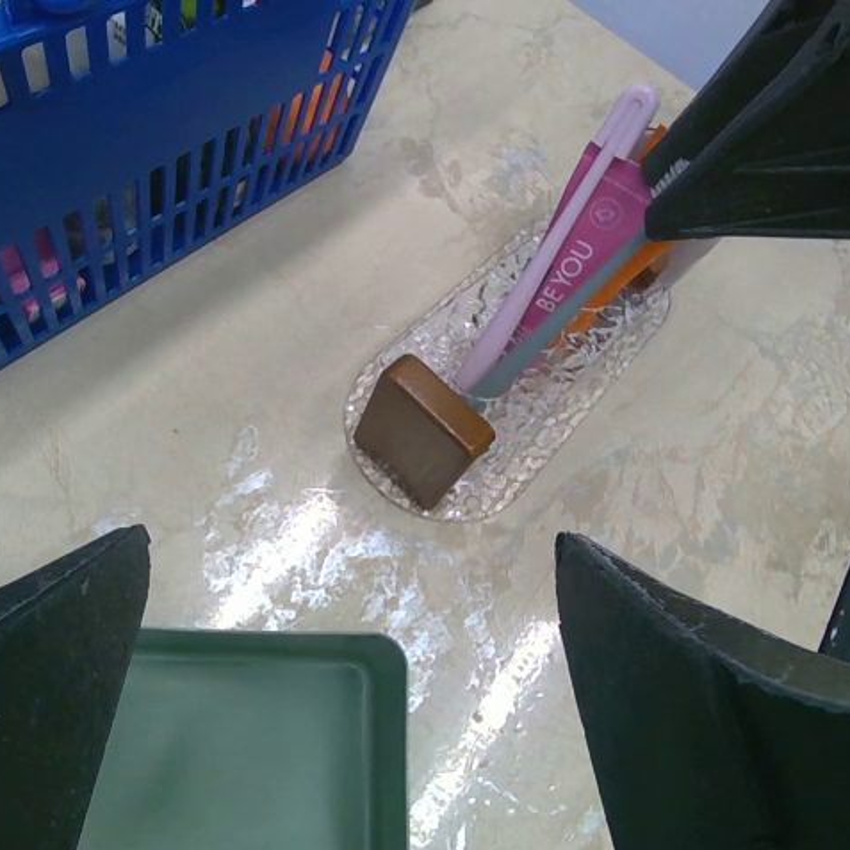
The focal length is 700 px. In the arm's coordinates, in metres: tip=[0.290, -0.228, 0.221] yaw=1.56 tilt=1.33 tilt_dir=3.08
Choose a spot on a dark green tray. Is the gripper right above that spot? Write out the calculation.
Dark green tray: pixel (259, 743)
Where the gripper would land: (280, 686)
Gap right in the picture ~ -0.008 m
Gap up in the picture ~ -0.025 m
Picture right, in the arm's axes = (cos(yaw), sin(yaw)) = (cos(1.56), sin(1.56)) = (0.011, 1.000)
Picture up, in the arm's axes = (-sin(yaw), cos(yaw)) = (-1.000, 0.011)
Move = gap right * picture right + gap up * picture up = -0.008 * (0.011, 1.000) + (-0.025) * (-1.000, 0.011) = (0.025, -0.008) m
Goal = tip + move = (0.290, -0.228) + (0.025, -0.008) = (0.315, -0.236) m
Length of the move = sqrt(0.025**2 + (-0.008)**2) = 0.026 m
Lined up (within 0.02 m)? 0.026 >= 0.02, so no
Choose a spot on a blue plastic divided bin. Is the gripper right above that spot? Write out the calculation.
Blue plastic divided bin: pixel (6, 173)
Where the gripper would land: (280, 686)
Gap right in the picture ~ -0.123 m
Gap up in the picture ~ 0.160 m
Picture right, in the arm's axes = (cos(yaw), sin(yaw)) = (cos(1.56), sin(1.56)) = (0.011, 1.000)
Picture up, in the arm's axes = (-sin(yaw), cos(yaw)) = (-1.000, 0.011)
Move = gap right * picture right + gap up * picture up = -0.123 * (0.011, 1.000) + 0.160 * (-1.000, 0.011) = (-0.161, -0.121) m
Goal = tip + move = (0.290, -0.228) + (-0.161, -0.121) = (0.129, -0.349) m
Length of the move = sqrt((-0.161)**2 + (-0.121)**2) = 0.201 m
Lined up (within 0.02 m)? 0.201 >= 0.02, so no
